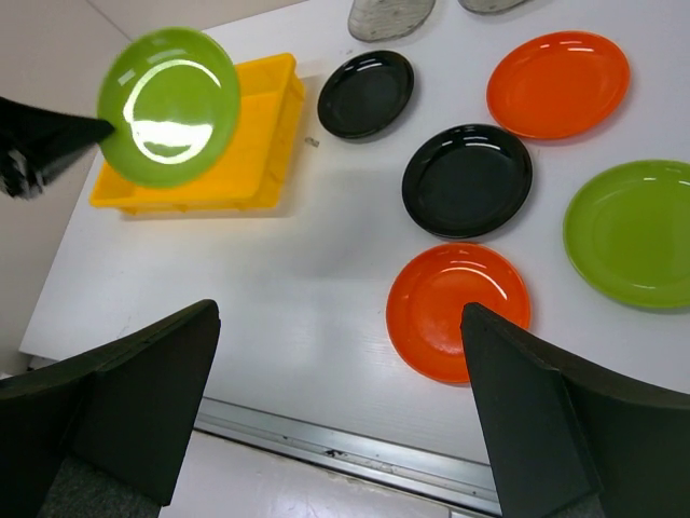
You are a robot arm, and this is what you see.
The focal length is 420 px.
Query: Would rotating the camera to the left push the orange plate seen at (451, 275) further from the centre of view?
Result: yes
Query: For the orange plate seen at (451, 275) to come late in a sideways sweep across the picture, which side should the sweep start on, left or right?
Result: left
